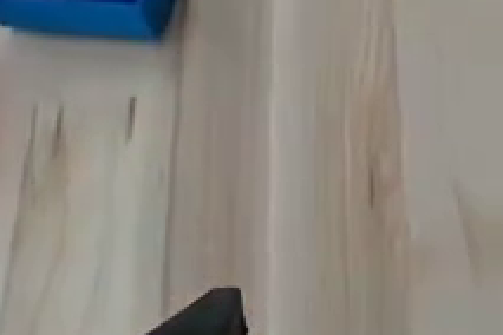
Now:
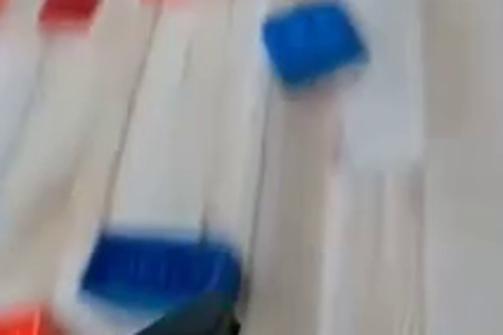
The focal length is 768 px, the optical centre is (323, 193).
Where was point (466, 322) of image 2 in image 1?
[442, 21]
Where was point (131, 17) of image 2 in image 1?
out of view
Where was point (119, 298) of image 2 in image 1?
[29, 7]
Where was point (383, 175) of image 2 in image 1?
out of view
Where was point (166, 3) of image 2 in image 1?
out of view
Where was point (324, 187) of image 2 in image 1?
out of view
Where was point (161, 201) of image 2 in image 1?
out of view
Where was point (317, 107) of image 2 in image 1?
out of view
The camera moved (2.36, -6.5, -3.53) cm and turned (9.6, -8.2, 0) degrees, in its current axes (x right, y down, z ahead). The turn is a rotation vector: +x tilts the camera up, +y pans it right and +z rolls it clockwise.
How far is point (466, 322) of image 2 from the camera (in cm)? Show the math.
In image 1: (442, 21)
Lens distortion: small
Without the rotation = (442, 21) rotated by (-9.6, 8.2, 0) degrees = (554, 149)
Parallax in y = 149 − 322 = -173 px
Pixels from centre = 149 − 193 = -44 px
Depth = (focal length × move down − pixels from centre × move ahead) ÷ parallax = (768 × (-6.5) − (-44) × (-3.53)) ÷ (-173) = (-4992 − 155.32) ÷ (-173) = -5147.32 ÷ (-173) = 29.8 cm
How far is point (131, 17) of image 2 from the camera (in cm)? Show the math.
In image 1: out of view, so can't triangulate
Depth ≈ 45.6 cm
